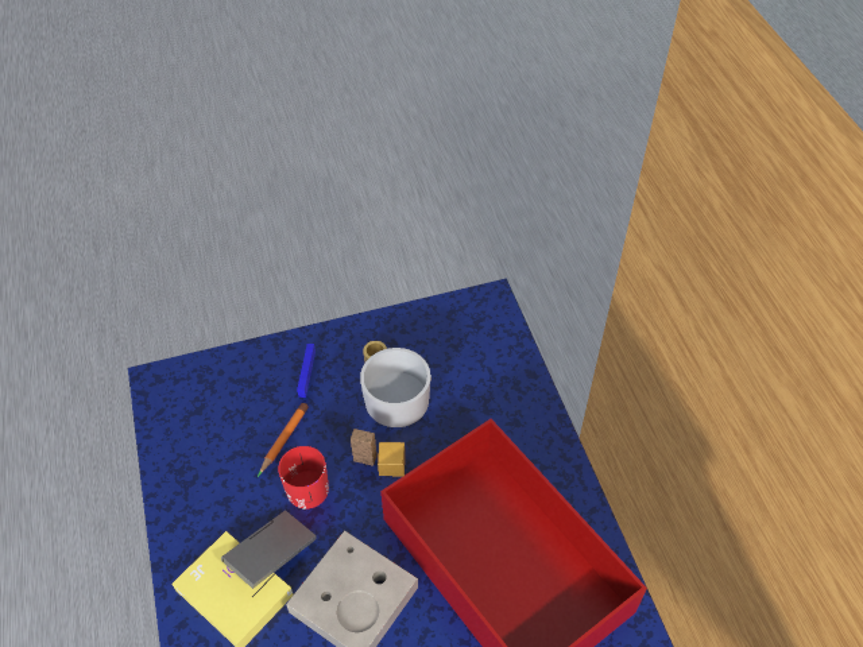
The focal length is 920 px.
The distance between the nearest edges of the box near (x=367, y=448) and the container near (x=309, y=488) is 3.9 cm.
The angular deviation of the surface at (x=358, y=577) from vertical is 90°.
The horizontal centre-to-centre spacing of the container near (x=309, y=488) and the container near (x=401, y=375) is 16.7 cm.
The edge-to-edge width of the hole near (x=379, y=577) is 1.6 cm.
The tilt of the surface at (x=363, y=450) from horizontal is 90°.
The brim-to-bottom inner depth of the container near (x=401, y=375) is 4.7 cm.
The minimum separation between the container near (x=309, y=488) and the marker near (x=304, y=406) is 3.2 cm.
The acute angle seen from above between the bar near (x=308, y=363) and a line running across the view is 85°.
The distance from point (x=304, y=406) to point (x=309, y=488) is 14.6 cm.
